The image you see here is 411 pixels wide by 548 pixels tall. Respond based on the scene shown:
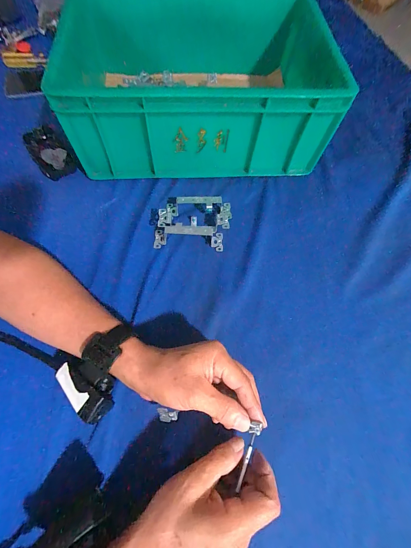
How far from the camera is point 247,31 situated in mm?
583

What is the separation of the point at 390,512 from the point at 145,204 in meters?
0.50

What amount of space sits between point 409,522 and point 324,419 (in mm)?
117

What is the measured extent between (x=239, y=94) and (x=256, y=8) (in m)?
0.35

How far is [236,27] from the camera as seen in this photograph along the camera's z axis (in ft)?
1.83

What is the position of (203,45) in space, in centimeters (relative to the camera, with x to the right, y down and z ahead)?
(-0.5, -53.4, 60.6)

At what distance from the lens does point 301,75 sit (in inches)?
20.97

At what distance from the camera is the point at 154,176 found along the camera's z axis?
0.45 meters

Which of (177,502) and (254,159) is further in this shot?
(254,159)

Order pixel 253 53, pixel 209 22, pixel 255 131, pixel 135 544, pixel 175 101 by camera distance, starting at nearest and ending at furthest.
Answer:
pixel 135 544 → pixel 175 101 → pixel 255 131 → pixel 209 22 → pixel 253 53

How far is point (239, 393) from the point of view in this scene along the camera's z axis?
0.26 m

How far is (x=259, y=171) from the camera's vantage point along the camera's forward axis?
0.46 meters

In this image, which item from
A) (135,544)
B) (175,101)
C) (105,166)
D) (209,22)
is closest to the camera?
(135,544)

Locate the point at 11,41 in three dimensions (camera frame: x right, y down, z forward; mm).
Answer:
(-429, -514, 572)

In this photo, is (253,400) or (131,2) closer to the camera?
(253,400)

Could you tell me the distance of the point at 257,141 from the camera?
0.40 meters

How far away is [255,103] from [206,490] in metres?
0.43

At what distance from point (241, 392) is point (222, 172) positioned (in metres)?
0.35

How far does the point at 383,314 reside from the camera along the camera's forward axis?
36.9cm

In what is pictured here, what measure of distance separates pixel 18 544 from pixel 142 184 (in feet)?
1.53

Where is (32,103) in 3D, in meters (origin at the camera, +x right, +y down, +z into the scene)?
(-0.351, -0.345, 0.522)

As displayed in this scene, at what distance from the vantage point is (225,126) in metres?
0.37

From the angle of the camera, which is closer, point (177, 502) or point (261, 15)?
point (177, 502)
